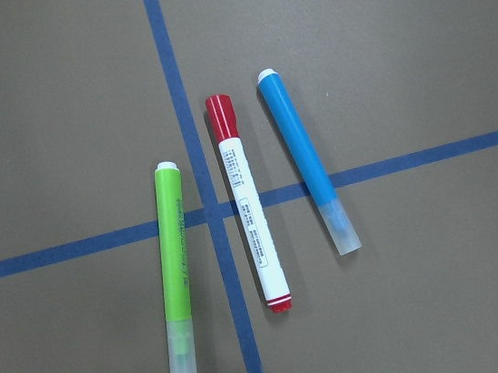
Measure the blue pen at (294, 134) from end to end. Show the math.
Physical size ≈ 13.2 cm
Edges: (264, 71), (351, 251)
Size in pixels = √((351 - 264)² + (251 - 71)²) = 200 px
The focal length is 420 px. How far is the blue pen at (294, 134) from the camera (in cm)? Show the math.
Depth = focal length · physical size / size in pixels = 420 · 13.2 / 200 = 27.7 cm
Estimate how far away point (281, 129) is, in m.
0.279
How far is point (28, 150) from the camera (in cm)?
26.7
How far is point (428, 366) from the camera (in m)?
0.270
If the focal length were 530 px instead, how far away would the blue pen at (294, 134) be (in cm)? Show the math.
Depth = focal length · physical size / size in pixels = 530 · 13.2 / 200 = 35.0 cm
